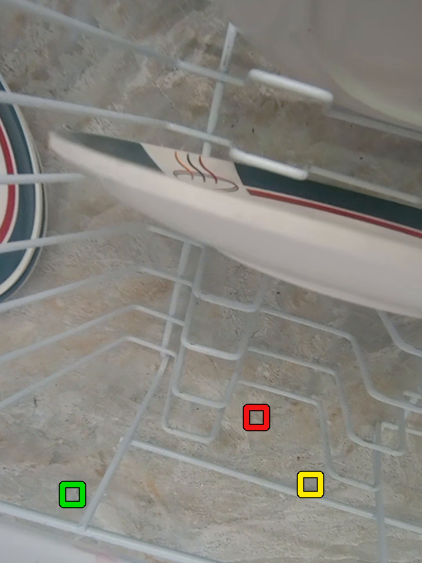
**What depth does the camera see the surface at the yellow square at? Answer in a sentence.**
The z-distance from the camera to the surface at the yellow square is 29.1 cm.

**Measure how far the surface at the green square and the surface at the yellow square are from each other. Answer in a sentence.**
Taking depth into account, the surface at the green square and the surface at the yellow square are 19.9 cm apart.

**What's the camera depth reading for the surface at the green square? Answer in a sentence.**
From where the picture was taken, the surface at the green square is about 34.4 cm away.

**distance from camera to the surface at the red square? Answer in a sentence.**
Seen from the camera, the surface at the red square lies at a depth of 27.8 cm.

